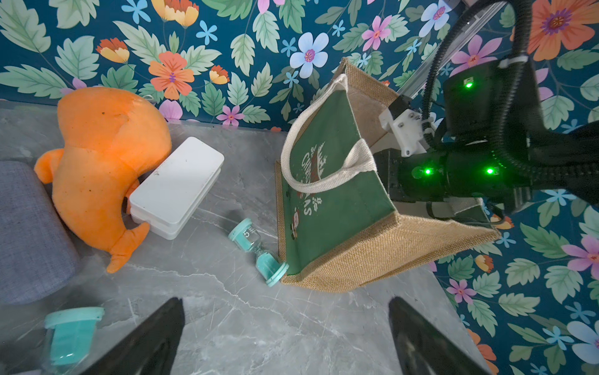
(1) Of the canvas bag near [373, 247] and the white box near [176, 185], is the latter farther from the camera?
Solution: Yes
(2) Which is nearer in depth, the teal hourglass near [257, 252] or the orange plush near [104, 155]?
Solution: The orange plush
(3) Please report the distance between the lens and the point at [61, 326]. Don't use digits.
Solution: Twenty centimetres
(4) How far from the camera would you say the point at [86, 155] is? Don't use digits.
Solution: Twenty-five centimetres
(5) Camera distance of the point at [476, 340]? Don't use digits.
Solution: Fifty-four centimetres
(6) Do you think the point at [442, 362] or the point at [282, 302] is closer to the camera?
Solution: The point at [442, 362]
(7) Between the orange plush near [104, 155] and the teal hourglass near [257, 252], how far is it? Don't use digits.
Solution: Twenty-three centimetres
